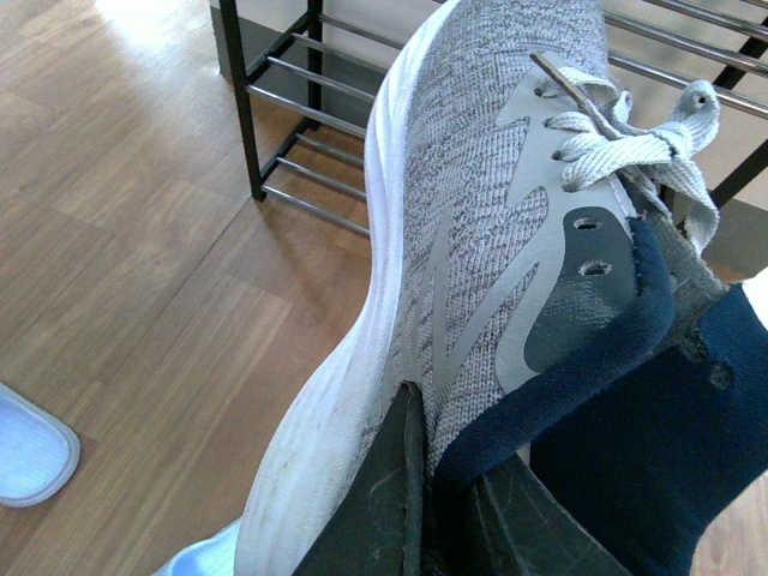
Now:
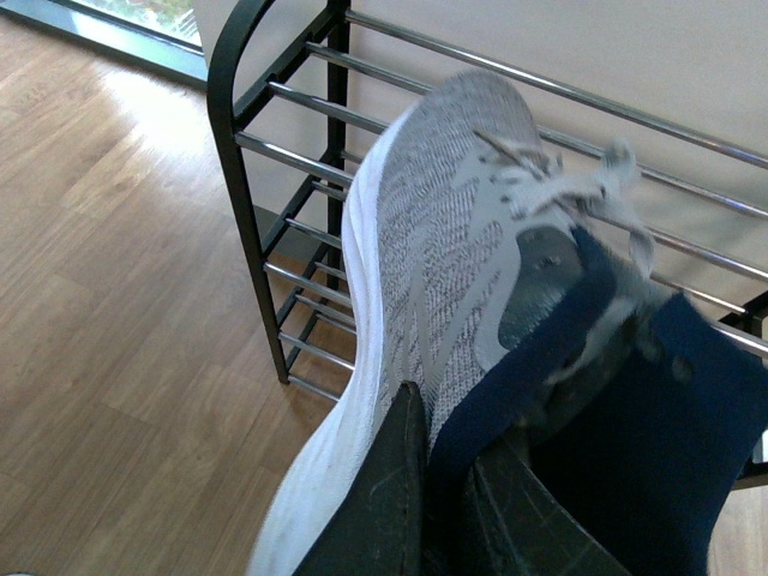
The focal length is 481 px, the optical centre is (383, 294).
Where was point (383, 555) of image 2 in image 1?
on the gripper
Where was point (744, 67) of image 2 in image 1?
out of view
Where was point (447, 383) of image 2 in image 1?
moved
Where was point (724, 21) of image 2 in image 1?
out of view
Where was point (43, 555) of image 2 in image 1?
out of view
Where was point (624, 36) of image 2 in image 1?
out of view
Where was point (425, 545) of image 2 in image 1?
on the gripper
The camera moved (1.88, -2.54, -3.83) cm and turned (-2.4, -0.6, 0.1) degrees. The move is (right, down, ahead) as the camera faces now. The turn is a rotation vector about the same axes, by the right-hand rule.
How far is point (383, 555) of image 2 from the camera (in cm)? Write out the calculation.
In image 1: it moves with the camera, so can't triangulate
Depth ≈ 5.7 cm
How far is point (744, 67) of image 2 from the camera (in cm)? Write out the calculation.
In image 1: out of view, so can't triangulate
Depth ≈ 32.0 cm
